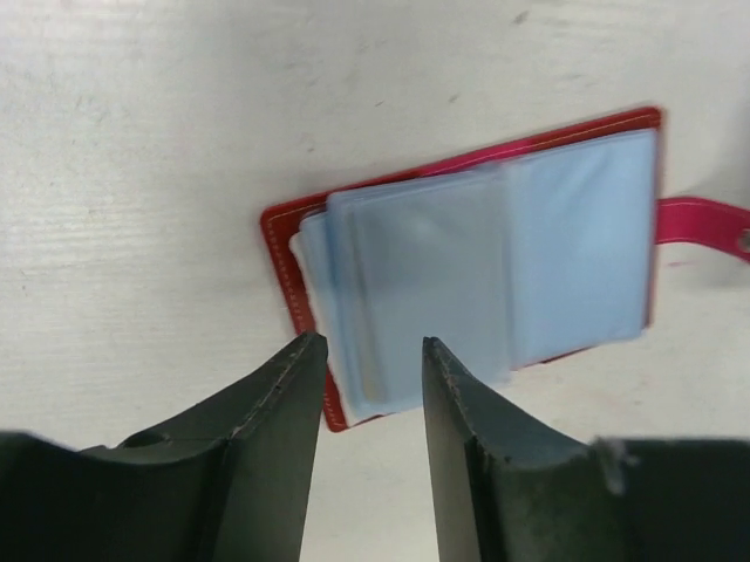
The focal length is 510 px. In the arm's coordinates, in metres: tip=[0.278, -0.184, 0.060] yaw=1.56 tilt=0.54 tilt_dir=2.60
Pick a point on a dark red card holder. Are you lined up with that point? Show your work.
Dark red card holder: at (700, 221)
Going straight down, the gripper lands at: (342, 286)
Offset right in the picture ≈ 0.161 m
Offset up in the picture ≈ 0.010 m
Picture right, in the arm's axes = (cos(yaw), sin(yaw)) = (cos(1.56), sin(1.56)) = (0.011, 1.000)
Picture up, in the arm's axes = (-sin(yaw), cos(yaw)) = (-1.000, 0.011)
Move = offset right × picture right + offset up × picture up = 0.161 × (0.011, 1.000) + 0.010 × (-1.000, 0.011) = (-0.008, 0.161) m
Goal = tip + move = (0.278, -0.184) + (-0.008, 0.161) = (0.270, -0.023) m
Distance to move = √((-0.008)² + 0.161²) = 0.161 m
Lined up (within 0.02 m)? 0.161 ≥ 0.02, so no
